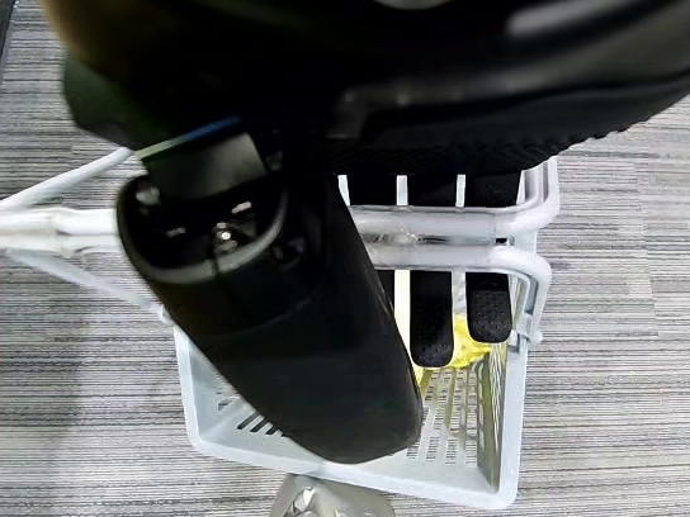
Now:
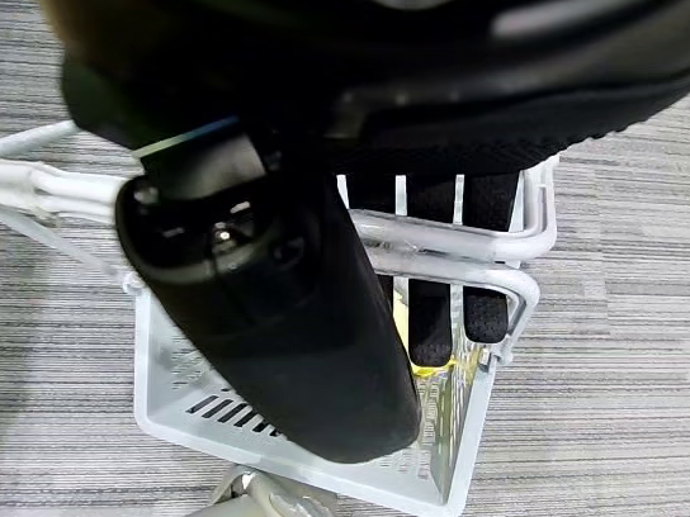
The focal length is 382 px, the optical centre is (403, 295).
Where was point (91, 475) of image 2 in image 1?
[143, 487]
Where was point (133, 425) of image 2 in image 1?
[182, 436]
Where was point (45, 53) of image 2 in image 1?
hidden
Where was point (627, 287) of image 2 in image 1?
[674, 284]
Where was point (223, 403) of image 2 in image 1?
hidden
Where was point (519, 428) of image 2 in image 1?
[566, 435]
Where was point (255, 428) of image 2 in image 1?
hidden
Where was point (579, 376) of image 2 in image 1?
[626, 380]
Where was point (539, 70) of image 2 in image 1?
on the gripper
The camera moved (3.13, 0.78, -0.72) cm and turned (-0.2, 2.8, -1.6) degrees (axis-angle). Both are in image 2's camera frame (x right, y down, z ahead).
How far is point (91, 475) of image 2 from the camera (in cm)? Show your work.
In image 1: (143, 487)
Lens distortion: small
With the camera's turn undone = (143, 487) rotated by (0.2, -2.8, 1.6) degrees = (110, 484)
Parallax in x = 110 - 91 = 19 px
Pixels from centre = 110 - 403 = -293 px
Depth = (focal length * move right - pixels from centre * move ahead) / parallax = (382 * 3.13 - (-293) * (-0.72)) / 19 = (1195.66 - 210.96) / 19 = 984.7 / 19 = 51.8 cm
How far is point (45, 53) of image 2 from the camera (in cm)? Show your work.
In image 1: hidden, so can't triangulate
Depth by eye: about 63.7 cm
